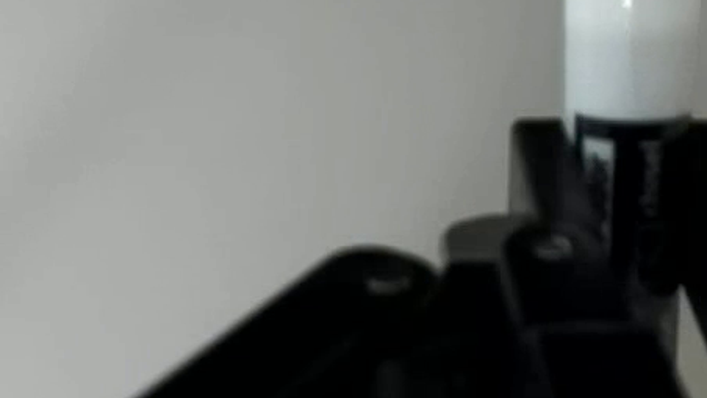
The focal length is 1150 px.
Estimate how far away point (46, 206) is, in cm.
27.8
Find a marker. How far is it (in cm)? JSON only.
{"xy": [632, 5], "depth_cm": 15.3}
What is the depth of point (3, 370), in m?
0.24
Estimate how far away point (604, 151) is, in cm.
15.5
